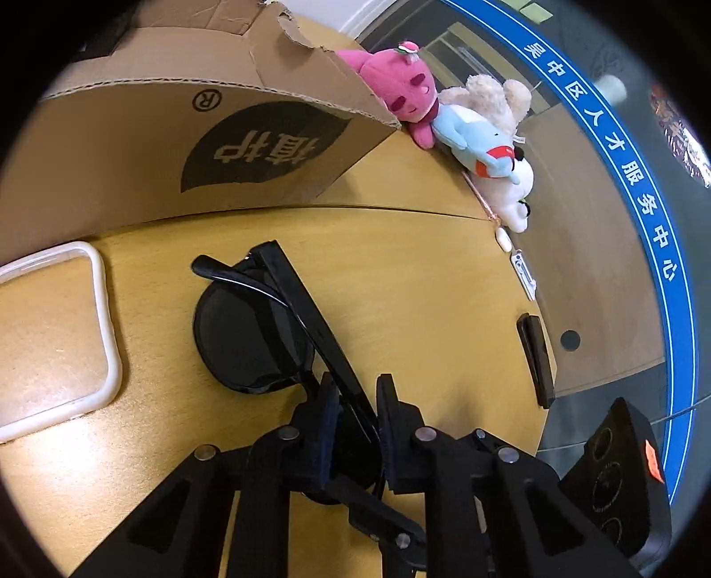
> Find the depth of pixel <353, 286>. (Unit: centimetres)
19.5
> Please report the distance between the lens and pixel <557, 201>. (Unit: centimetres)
45.7
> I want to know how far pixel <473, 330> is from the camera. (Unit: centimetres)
28.9
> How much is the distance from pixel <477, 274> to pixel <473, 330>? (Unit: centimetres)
9.4
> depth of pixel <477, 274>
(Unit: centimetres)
34.5
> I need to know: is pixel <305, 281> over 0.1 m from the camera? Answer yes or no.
yes
